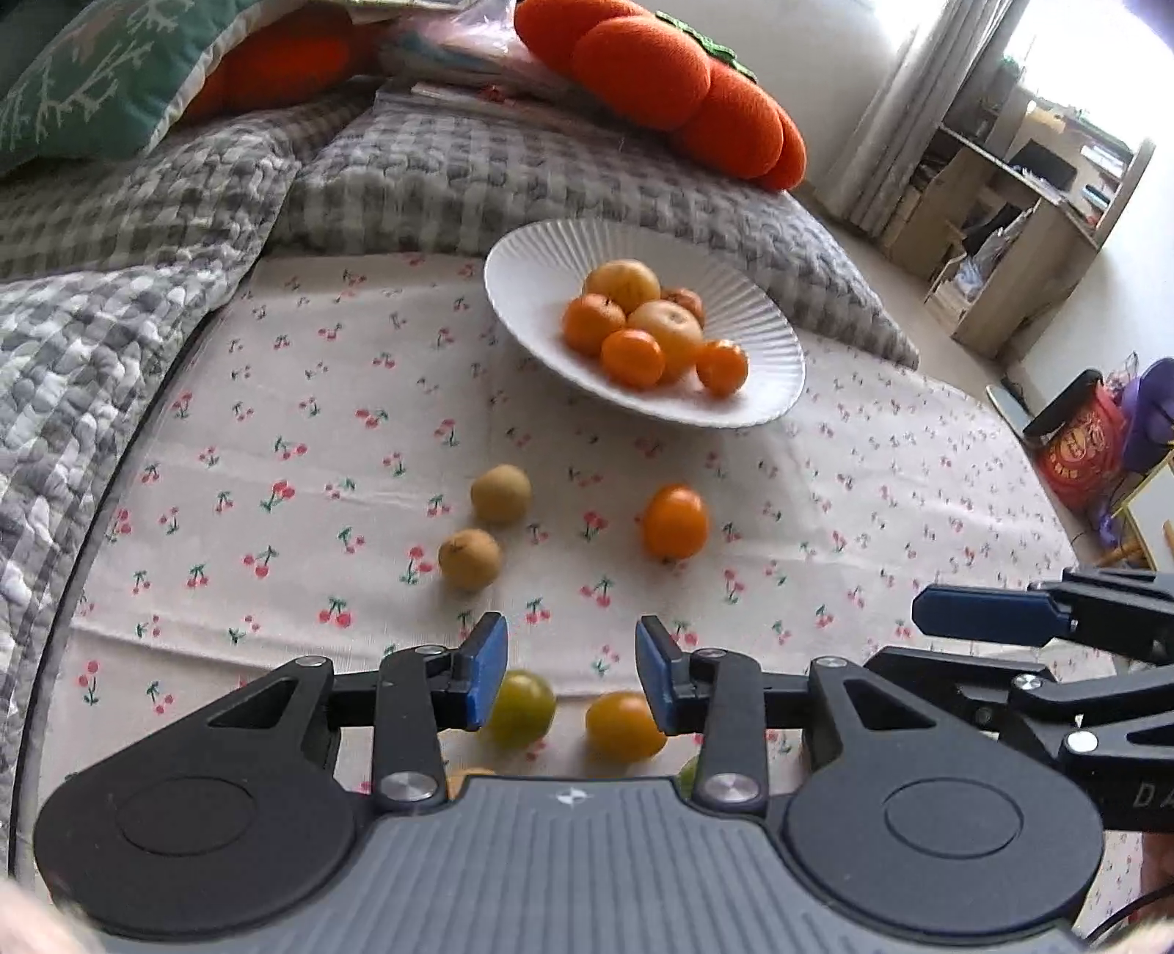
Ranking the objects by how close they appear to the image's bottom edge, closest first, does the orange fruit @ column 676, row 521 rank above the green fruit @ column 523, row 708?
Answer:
No
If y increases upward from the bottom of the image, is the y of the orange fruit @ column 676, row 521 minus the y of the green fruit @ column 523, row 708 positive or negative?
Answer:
Positive
